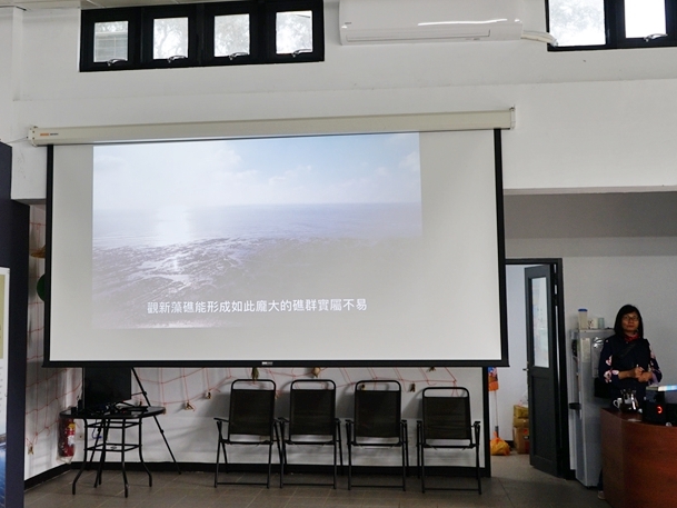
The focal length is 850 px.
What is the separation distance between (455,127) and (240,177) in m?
1.60

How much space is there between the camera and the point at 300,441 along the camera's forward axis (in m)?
7.73

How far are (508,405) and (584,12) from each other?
15.8ft

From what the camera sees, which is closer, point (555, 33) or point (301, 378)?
point (555, 33)

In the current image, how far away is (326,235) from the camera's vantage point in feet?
20.2

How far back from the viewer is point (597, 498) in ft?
23.3

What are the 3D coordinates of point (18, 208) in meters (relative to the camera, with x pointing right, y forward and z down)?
(-2.50, 6.45, -0.35)

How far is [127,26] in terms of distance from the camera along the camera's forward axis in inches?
258

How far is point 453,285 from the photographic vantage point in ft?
20.0

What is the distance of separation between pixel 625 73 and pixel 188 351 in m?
3.75

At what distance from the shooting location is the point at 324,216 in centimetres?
617

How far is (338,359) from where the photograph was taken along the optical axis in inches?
238

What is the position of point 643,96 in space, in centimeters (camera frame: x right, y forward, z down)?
(216, 615, -113)

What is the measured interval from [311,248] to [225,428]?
9.38ft

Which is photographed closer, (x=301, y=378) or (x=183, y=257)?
(x=183, y=257)

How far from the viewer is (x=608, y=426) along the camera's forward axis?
268 inches

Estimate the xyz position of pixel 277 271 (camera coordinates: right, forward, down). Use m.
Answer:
(-0.45, 6.18, 0.13)

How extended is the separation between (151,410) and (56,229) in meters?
2.06

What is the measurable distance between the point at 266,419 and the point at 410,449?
1.37 meters

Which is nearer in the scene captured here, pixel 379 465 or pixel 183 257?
pixel 183 257

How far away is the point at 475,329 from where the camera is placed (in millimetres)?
6068
